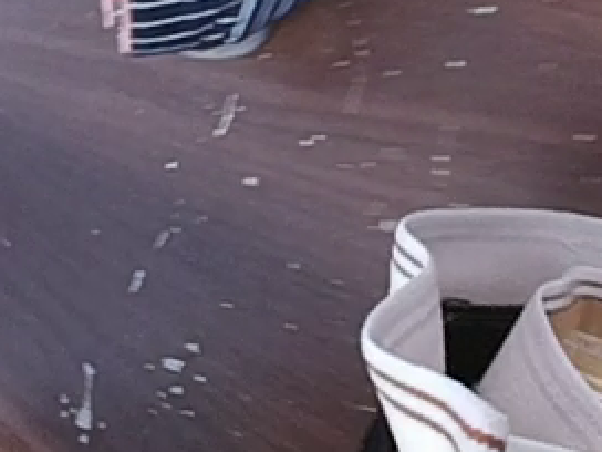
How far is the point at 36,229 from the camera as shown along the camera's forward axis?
35.8cm

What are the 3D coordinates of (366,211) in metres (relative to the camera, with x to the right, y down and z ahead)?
(0.020, -0.004, 0.232)

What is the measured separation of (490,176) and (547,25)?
0.045m

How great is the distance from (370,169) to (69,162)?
0.169 metres

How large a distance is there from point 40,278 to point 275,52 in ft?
0.572

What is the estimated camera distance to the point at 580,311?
0.548 feet

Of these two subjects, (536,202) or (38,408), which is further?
(38,408)

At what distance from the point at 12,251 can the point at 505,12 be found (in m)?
0.280

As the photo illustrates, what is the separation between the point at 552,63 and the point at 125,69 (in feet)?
0.628

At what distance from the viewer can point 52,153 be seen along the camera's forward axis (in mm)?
351

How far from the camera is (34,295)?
35.8 centimetres

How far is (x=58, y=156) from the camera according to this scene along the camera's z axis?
0.347 meters

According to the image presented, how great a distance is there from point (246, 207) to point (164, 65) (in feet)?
0.248

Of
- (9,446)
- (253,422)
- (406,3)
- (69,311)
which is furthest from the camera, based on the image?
(9,446)

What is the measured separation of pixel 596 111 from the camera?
18.5cm

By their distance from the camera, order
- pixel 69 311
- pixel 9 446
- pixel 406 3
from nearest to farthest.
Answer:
pixel 406 3, pixel 69 311, pixel 9 446

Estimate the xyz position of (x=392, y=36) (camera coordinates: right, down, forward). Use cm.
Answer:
(2.8, -5.9, 22.8)

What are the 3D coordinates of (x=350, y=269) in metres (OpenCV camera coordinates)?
(0.015, 0.013, 0.235)

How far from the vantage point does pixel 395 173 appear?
0.225m

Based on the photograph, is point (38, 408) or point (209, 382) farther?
point (38, 408)

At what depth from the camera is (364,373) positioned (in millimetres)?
231

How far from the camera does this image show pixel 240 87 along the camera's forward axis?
0.269 m

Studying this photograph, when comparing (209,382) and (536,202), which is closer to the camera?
(536,202)
